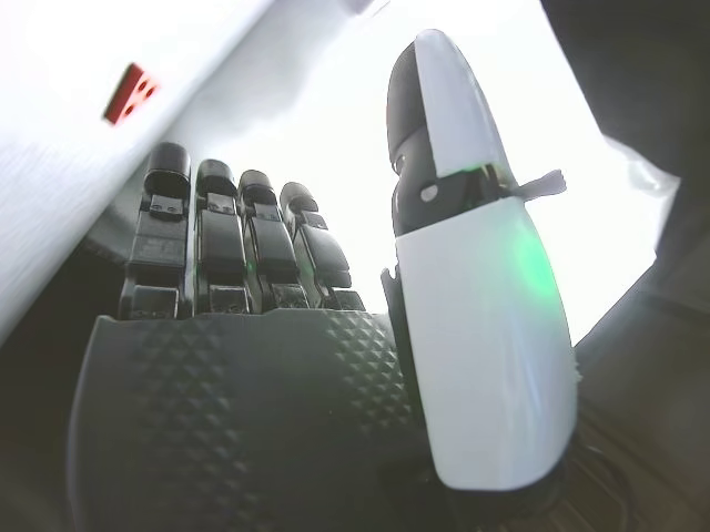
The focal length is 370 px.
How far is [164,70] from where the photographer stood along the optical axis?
0.310 metres

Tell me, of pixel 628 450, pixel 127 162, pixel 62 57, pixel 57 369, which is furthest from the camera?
pixel 628 450

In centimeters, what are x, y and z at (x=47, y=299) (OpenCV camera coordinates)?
(-46.9, 1.1, 52.8)

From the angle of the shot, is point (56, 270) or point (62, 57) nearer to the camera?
point (62, 57)

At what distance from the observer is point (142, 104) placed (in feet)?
0.952

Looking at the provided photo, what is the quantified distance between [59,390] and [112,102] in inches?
19.86

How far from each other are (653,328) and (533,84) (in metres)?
1.551

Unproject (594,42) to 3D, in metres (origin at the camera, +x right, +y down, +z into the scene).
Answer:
(0.345, -0.380, 0.543)

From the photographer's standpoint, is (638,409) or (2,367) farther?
(638,409)

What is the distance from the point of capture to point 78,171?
0.300 meters

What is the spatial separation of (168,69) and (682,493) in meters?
1.931

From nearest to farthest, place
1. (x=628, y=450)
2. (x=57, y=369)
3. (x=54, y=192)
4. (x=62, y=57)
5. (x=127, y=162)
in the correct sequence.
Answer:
(x=62, y=57) → (x=54, y=192) → (x=127, y=162) → (x=57, y=369) → (x=628, y=450)

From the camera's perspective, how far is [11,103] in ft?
0.542

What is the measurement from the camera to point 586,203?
0.649 m

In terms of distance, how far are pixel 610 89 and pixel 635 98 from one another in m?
0.049

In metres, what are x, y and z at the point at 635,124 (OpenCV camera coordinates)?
(0.449, -0.281, 0.602)

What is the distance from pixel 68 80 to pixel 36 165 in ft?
0.225

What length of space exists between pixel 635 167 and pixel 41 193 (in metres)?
0.822

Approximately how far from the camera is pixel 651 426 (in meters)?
1.468

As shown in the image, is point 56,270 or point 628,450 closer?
point 56,270

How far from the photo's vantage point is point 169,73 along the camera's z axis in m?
0.324

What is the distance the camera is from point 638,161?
0.634 metres

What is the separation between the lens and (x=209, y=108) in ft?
1.514
